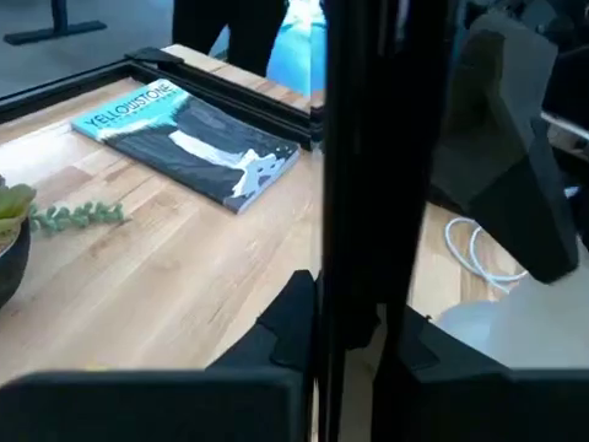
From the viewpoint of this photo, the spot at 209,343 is 30 centimetres away.
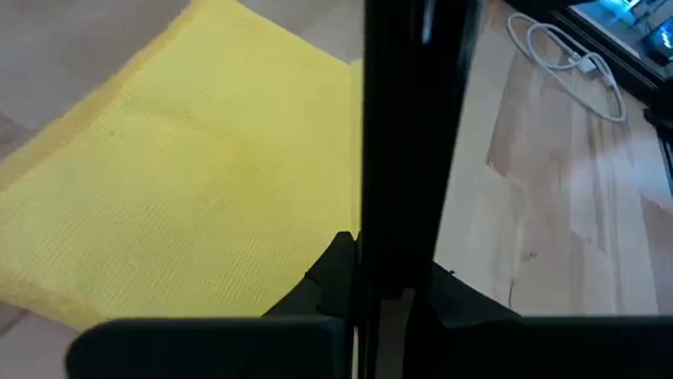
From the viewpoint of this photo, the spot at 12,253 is 14 centimetres away.
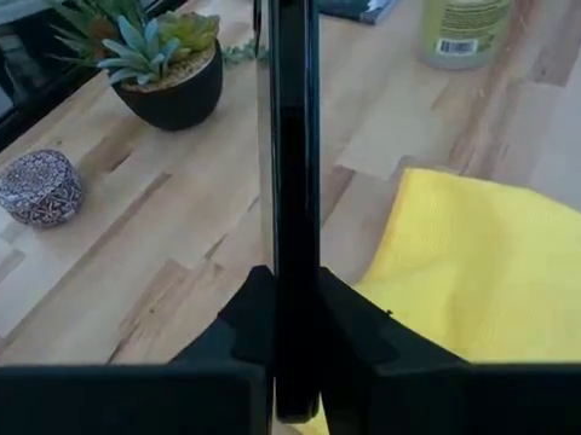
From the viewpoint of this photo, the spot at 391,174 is 33 centimetres away.
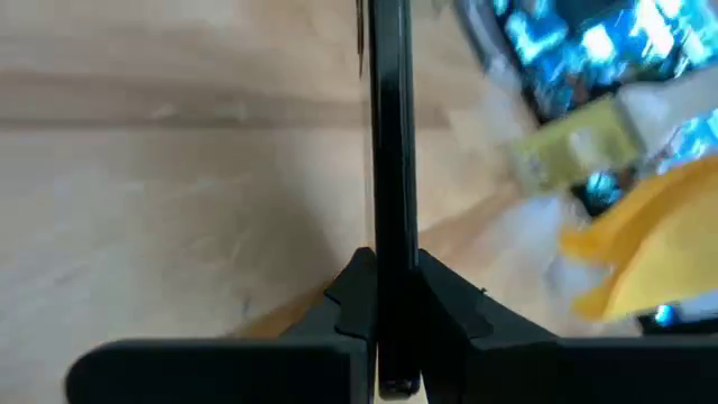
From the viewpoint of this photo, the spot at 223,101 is 21 centimetres away.
